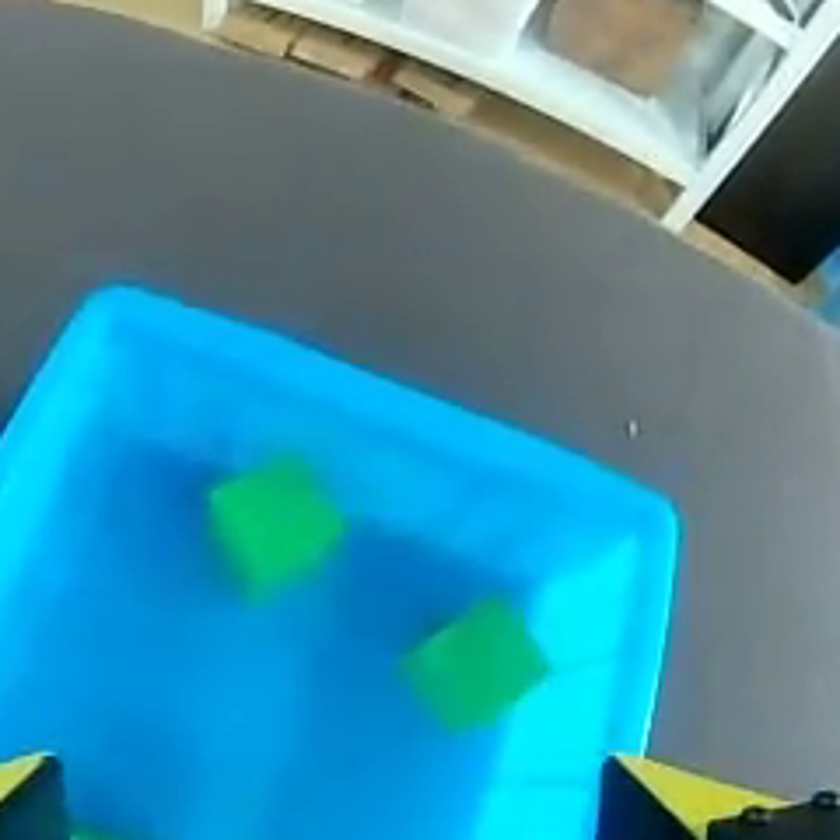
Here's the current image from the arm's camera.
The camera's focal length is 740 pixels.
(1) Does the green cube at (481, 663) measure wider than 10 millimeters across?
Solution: Yes.
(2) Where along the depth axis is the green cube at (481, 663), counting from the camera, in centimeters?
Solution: 20.1
